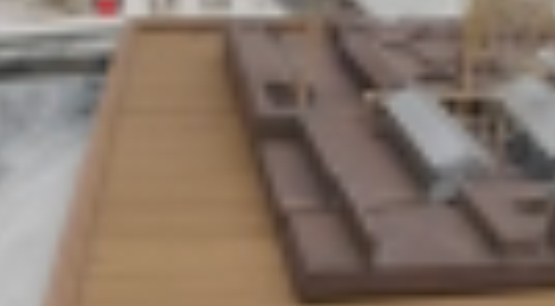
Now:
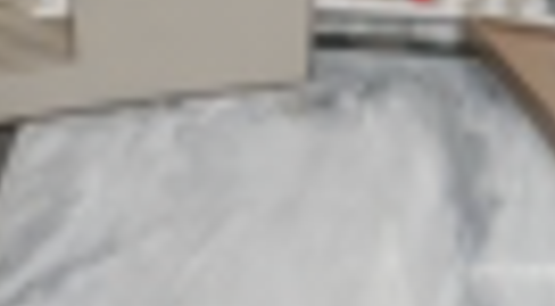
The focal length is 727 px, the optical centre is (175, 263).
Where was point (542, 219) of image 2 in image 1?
out of view
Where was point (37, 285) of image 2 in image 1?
out of view
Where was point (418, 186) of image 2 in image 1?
out of view
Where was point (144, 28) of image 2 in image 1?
out of view
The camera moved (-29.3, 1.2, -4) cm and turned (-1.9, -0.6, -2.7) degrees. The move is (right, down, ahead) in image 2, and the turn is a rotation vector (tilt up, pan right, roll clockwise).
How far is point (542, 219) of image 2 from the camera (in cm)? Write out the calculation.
In image 1: out of view, so can't triangulate
Depth by eye ≈ 36.9 cm
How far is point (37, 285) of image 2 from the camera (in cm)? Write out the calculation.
In image 1: out of view, so can't triangulate
Depth by eye ≈ 32.3 cm
